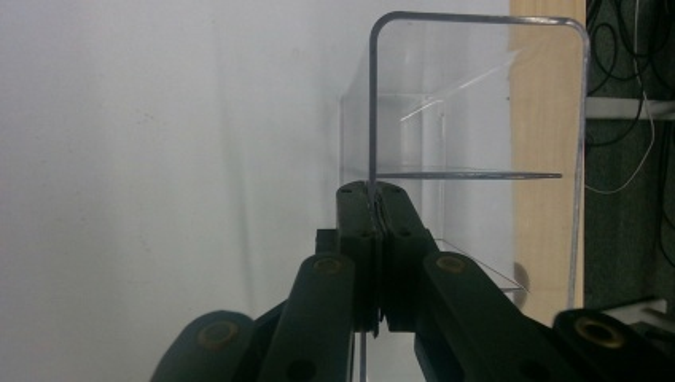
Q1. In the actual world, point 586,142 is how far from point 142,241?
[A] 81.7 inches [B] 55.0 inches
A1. B

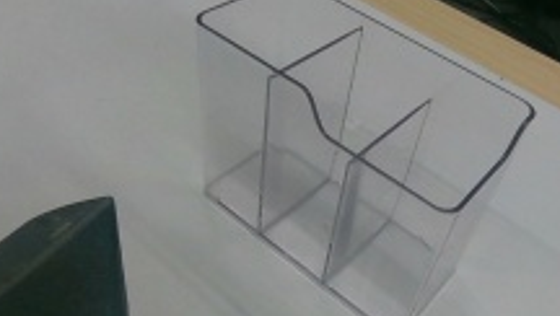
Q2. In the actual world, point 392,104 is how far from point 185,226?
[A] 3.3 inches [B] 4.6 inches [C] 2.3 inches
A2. B

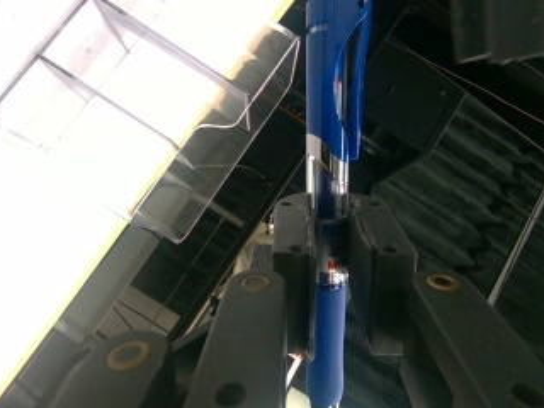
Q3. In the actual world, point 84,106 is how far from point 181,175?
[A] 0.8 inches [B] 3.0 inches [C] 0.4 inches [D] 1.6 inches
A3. B

